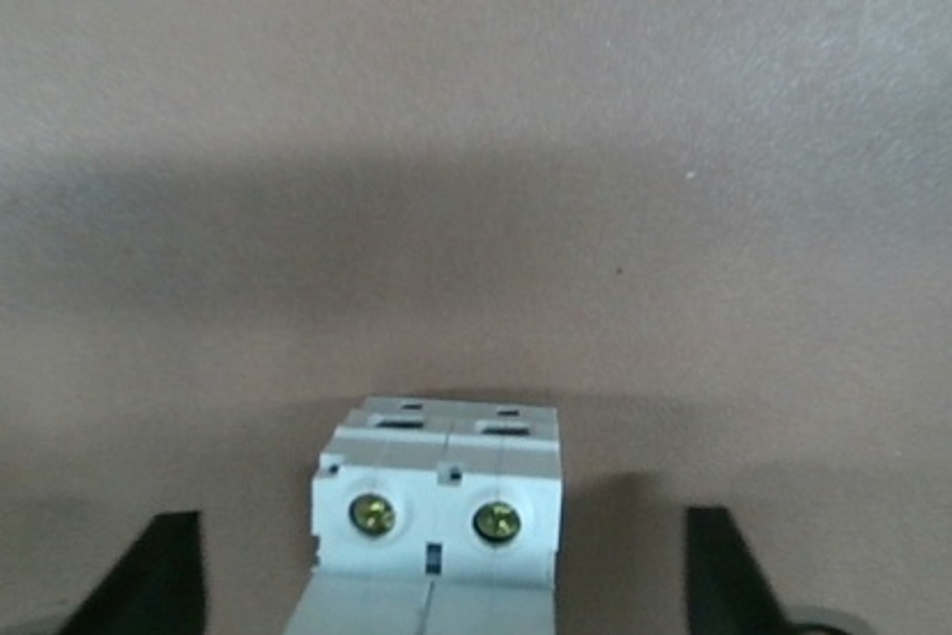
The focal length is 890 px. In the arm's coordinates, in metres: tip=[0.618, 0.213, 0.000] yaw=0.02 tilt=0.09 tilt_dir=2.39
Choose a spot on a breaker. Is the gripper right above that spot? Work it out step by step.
Breaker: at (428, 583)
Where the gripper would land: (443, 532)
Offset right in the image ≈ 0.002 m
Offset up in the image ≈ 0.006 m, after correcting for the viewing angle (in raw pixels, the point is below the landing spot)
Image right, in the arm's axes = (cos(yaw), sin(yaw)) = (cos(0.02), sin(0.02)) = (1.000, 0.020)
Image up, in the arm's axes = (-sin(yaw), cos(yaw)) = (-0.020, 1.000)
Move = offset right * image right + offset up * image up = 0.002 * (1.000, 0.020) + 0.006 * (-0.020, 1.000) = (0.002, 0.006) m
Target = tip + move = (0.618, 0.213) + (0.002, 0.006) = (0.620, 0.219) m
Length of the move = sqrt(0.002^2 + 0.006^2) = 0.006 m
Lined up (within 0.02 m)? 0.006 < 0.02, so yes
